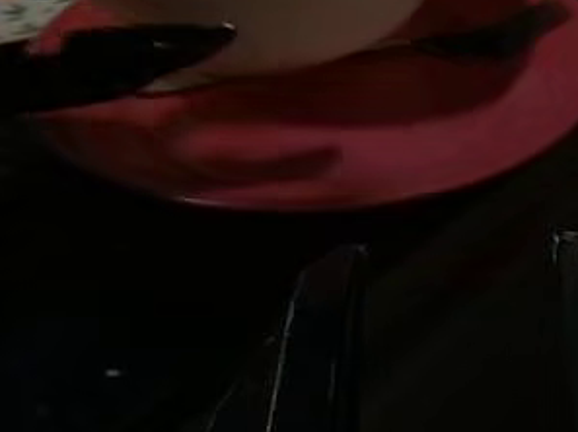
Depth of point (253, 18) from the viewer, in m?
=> 0.241 meters
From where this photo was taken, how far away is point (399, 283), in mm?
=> 240 millimeters
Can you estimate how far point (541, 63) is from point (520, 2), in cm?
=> 4.8 centimeters
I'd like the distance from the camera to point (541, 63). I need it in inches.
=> 11.4 inches
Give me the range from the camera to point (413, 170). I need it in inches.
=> 9.8 inches
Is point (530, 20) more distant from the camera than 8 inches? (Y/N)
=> Y
